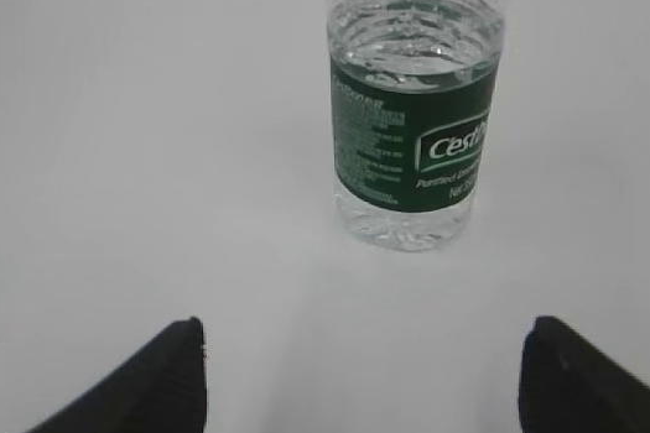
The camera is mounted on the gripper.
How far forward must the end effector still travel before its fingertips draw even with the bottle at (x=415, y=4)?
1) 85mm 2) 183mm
1)
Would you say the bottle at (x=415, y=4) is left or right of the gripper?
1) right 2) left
1)
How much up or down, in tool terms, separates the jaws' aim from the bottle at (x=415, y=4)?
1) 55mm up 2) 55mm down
1)
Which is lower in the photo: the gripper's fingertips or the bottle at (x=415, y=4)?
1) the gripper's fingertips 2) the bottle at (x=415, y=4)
1)
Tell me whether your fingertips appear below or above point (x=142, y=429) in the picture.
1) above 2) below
1)
